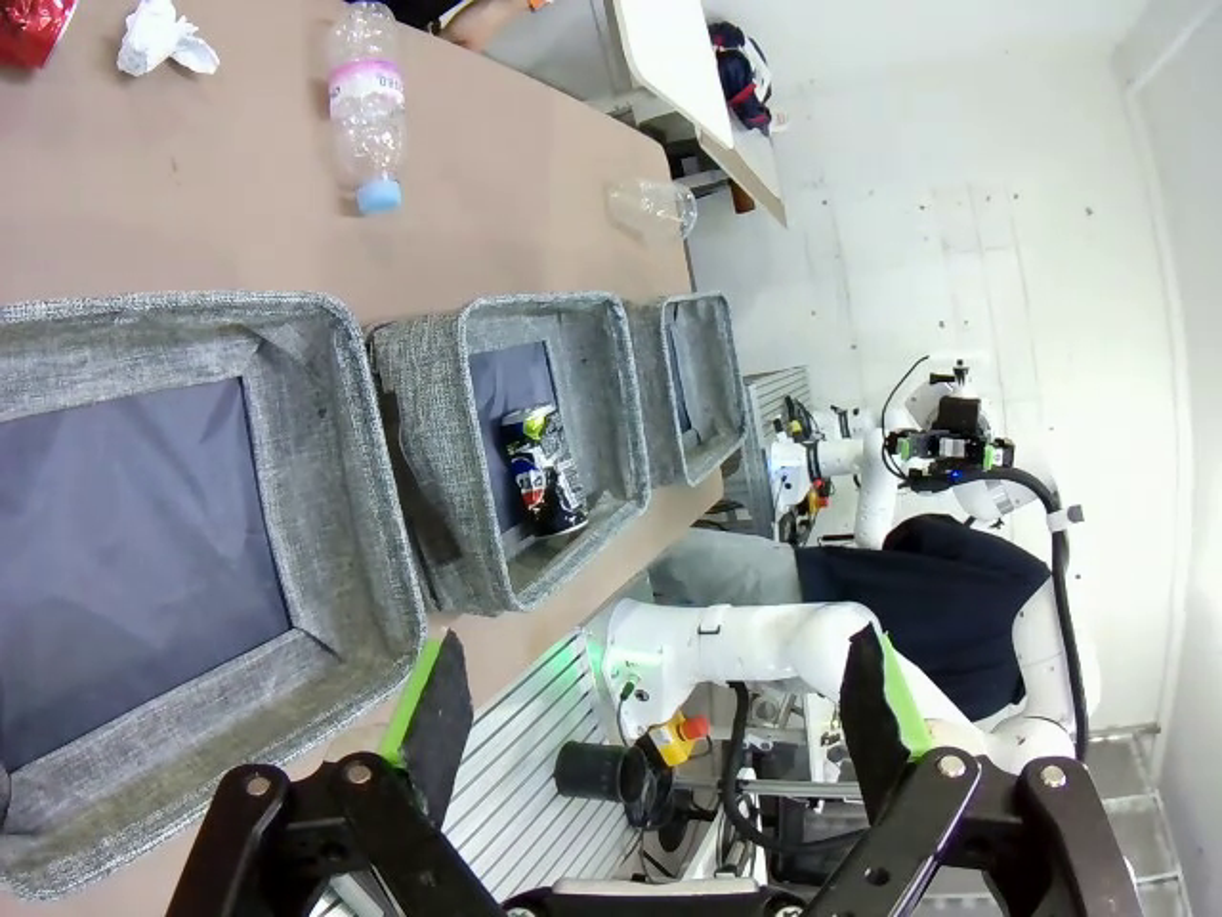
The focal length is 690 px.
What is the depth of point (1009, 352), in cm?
306.2
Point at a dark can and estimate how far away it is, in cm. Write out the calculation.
Pixel: (537, 447)
Endpoints: (525, 410), (562, 532)
Apparent size = √((562 - 525)² + (532 - 410)²) = 127 px
Real size ≈ 10.9 cm
Depth = focal length · real size / apparent size = 690 · 10.9 / 127 = 59.2 cm
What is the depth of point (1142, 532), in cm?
289.5
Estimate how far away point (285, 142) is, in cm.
40.2
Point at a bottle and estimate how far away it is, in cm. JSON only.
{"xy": [363, 48], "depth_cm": 41.7}
